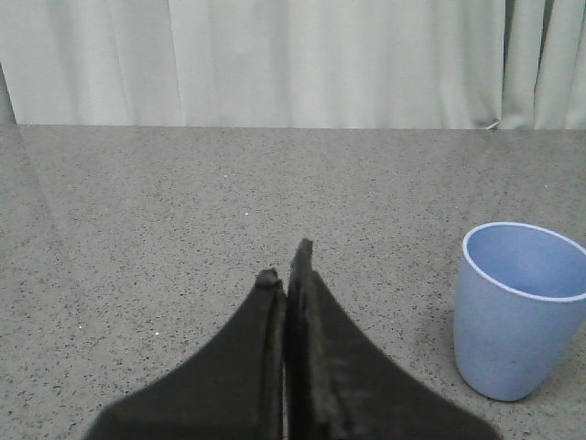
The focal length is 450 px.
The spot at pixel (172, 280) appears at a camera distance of 42.6 cm.
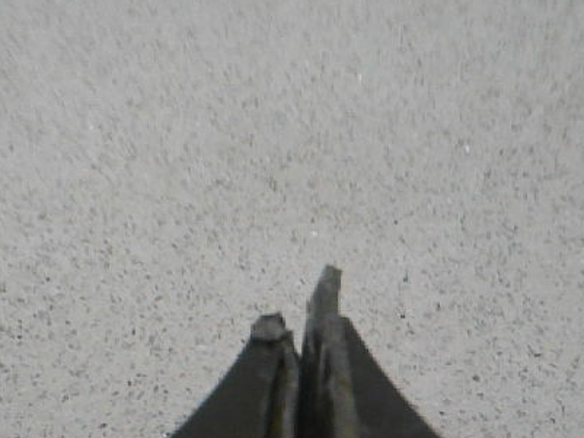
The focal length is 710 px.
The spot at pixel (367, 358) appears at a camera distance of 10.3 cm.
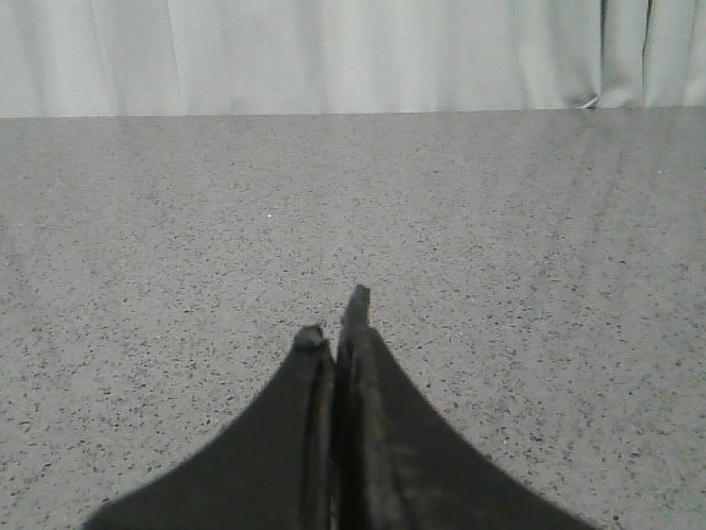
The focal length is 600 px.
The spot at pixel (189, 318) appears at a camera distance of 41.2 cm.
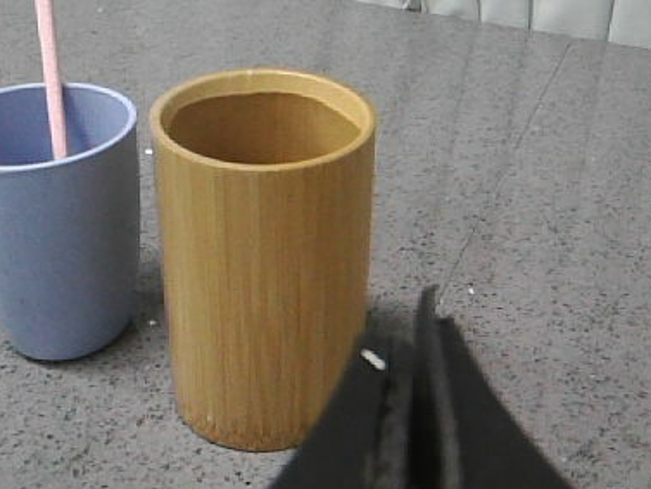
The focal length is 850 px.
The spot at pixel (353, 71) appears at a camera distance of 67.1 cm.
